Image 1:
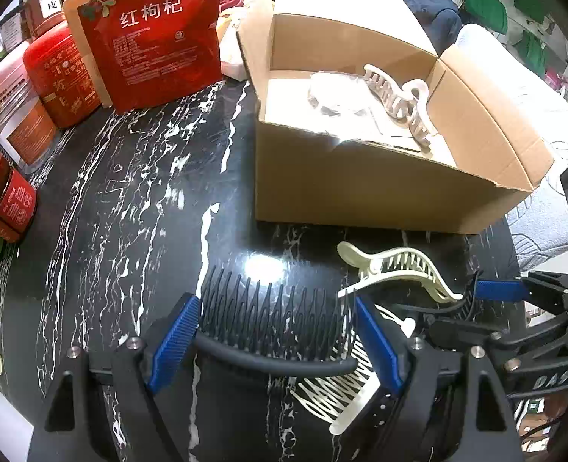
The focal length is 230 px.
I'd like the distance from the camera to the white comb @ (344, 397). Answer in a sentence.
It's 12.0 cm away.
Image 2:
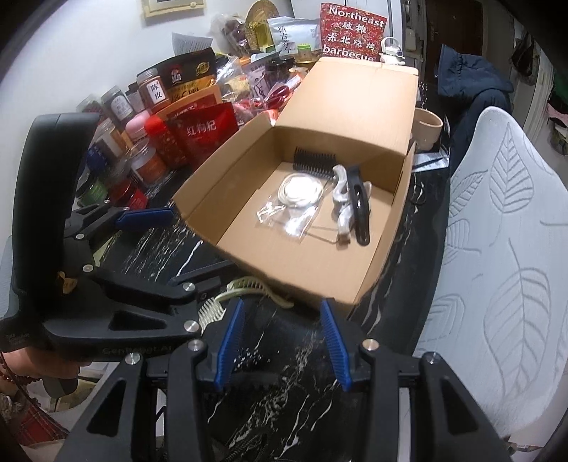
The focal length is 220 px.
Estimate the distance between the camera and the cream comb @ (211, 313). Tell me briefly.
29.6 cm or so.
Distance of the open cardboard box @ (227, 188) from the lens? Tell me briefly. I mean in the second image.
About 33.1 cm from the camera.
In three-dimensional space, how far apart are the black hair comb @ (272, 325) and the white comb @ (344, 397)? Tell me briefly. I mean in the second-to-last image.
~7.1 cm
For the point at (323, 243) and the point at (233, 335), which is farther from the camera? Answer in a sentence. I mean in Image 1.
The point at (323, 243) sits farther back.
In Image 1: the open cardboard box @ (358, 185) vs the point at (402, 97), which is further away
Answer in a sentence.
The point at (402, 97) is the farther one.
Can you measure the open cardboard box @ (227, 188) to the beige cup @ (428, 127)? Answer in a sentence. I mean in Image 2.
They're about 42.2 cm apart.
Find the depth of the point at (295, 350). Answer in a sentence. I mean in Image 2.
It's about 25.6 cm away.
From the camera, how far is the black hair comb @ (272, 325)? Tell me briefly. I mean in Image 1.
About 14.4 cm from the camera.
